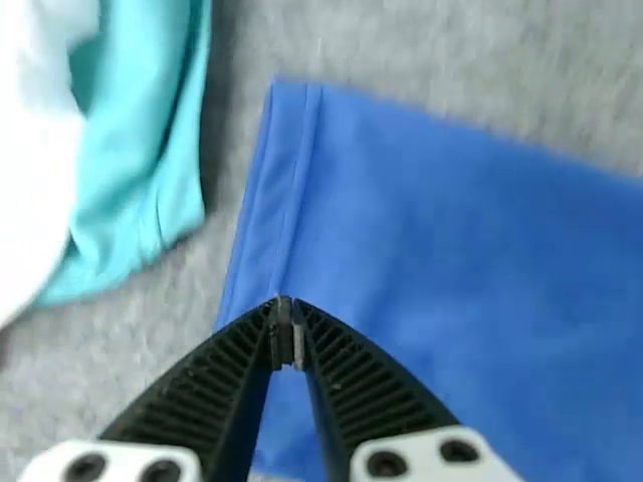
Give the depth of the teal shirt @ <142, 151> relative to the camera. Use mm. A rough figure will do.
Approx. 156 mm.

Check whether the distance from the camera to the white shirt @ <35, 151> is below 120 mm.
No.

Quick one: depth of the point at <472, 287> in mm? A rough figure will do.
Approx. 184 mm.

depth of the point at <508, 50>
Use mm. A rough figure will do.
Approx. 169 mm.

Between the point at <355, 201> and the point at <450, 438>, which is nearer the lens?
The point at <450, 438>.

please estimate depth for the point at <616, 225>
Use mm. A rough figure will do.
Approx. 180 mm.

What depth does the camera see the point at <177, 262> at in mm? A rough figure will do.
Approx. 181 mm.

Taking depth into account, what's the distance between the white shirt @ <35, 151> and the point at <450, 438> in mm? A rough figure will do.
Approx. 158 mm.

